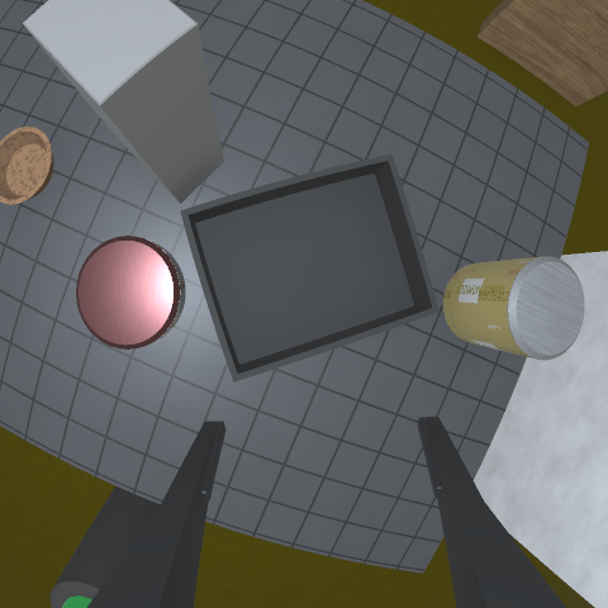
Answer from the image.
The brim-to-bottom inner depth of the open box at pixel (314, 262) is 0.038 meters.
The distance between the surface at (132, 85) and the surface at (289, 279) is 0.214 meters.
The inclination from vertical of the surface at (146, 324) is 90 deg.
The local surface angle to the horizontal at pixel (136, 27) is 0 deg.
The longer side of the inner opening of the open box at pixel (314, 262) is 0.155 meters.
